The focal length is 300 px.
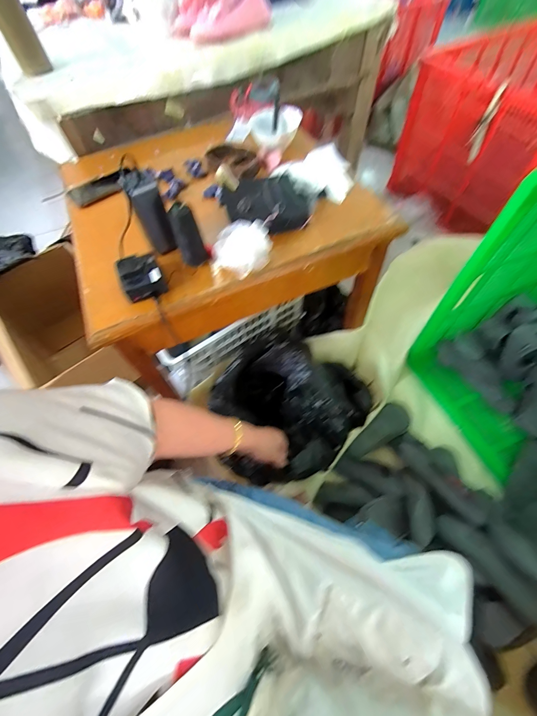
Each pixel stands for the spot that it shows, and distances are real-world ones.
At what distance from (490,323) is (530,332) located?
0.319 feet

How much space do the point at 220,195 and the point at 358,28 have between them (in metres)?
0.749

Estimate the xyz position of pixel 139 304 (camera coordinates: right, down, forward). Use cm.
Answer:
(-22.1, -9.2, 51.6)

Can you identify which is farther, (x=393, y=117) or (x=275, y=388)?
(x=393, y=117)

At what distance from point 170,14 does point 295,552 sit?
4.095 ft

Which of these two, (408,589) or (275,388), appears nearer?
(408,589)

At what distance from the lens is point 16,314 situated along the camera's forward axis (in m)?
1.030

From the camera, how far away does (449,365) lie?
98.7 centimetres

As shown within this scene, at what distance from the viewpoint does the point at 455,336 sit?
3.167 feet

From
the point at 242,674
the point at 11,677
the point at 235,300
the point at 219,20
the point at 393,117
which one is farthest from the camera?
the point at 393,117

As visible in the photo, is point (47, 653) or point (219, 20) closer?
point (47, 653)

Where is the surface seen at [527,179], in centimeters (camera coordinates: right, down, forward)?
(46.5, -32.0, 54.2)

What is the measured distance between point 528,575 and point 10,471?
2.951ft

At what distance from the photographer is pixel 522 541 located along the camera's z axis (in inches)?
25.92

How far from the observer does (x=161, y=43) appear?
0.809m

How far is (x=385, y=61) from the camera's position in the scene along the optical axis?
1.708m

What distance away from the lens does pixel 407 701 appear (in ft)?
1.321

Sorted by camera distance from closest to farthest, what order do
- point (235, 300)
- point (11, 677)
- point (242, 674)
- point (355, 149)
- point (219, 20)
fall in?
point (11, 677), point (242, 674), point (235, 300), point (219, 20), point (355, 149)

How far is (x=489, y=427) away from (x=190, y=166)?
112.9 centimetres

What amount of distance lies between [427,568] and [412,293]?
95.1 cm

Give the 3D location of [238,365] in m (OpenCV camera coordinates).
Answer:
(-0.084, 0.022, 0.848)

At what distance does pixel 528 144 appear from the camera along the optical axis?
3.417 ft

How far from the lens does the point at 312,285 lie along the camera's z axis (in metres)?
0.652
